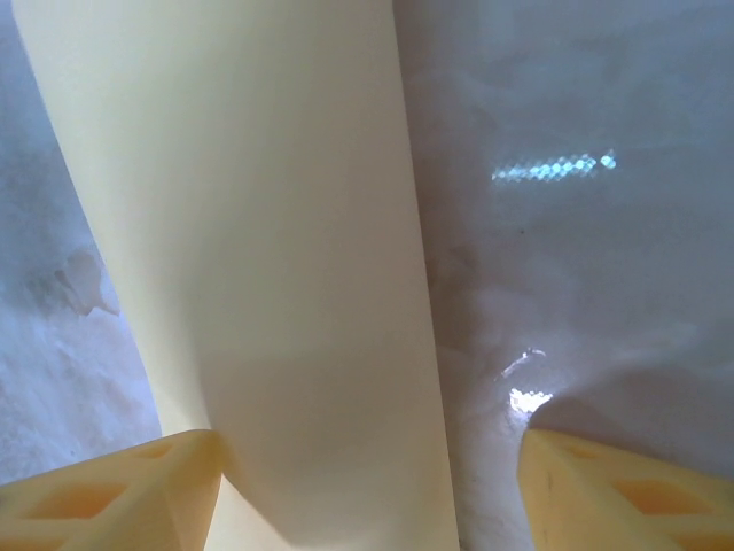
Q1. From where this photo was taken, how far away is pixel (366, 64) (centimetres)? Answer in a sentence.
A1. The z-distance from the camera to pixel (366, 64) is 8.0 centimetres.

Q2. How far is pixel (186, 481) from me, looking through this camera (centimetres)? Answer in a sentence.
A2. From the lens, pixel (186, 481) is about 7.8 centimetres away.

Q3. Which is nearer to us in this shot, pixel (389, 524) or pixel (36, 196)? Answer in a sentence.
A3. Comparing pixel (389, 524) with pixel (36, 196), the nearer to the camera is pixel (389, 524).

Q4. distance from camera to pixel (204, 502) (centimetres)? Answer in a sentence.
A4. The scene depth at pixel (204, 502) is 8.6 centimetres.

